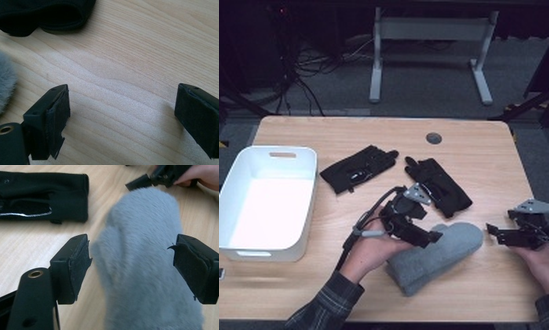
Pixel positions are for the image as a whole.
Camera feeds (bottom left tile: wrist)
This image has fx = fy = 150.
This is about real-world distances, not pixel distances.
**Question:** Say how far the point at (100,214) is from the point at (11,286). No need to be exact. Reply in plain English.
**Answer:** Measured point to point, the point at (100,214) and the point at (11,286) are 15 cm apart.

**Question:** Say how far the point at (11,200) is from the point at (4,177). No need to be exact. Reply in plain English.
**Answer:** Measured point to point, the point at (11,200) and the point at (4,177) are 4 cm apart.

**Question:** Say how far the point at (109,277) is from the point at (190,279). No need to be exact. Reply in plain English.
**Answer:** Measured point to point, the point at (109,277) and the point at (190,279) are 11 cm apart.

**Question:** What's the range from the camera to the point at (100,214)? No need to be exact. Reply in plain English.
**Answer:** The point at (100,214) is at a depth of 23 cm.

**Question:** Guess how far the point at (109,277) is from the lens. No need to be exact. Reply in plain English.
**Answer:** The point at (109,277) sits 18 cm from the camera.

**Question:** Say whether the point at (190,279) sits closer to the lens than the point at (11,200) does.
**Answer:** yes

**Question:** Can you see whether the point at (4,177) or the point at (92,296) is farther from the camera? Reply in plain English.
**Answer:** Of the point at (4,177) and the point at (92,296), the more distant from the viewpoint is the point at (4,177).

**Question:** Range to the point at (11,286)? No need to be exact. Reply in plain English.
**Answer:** From the lens, the point at (11,286) is about 17 cm away.

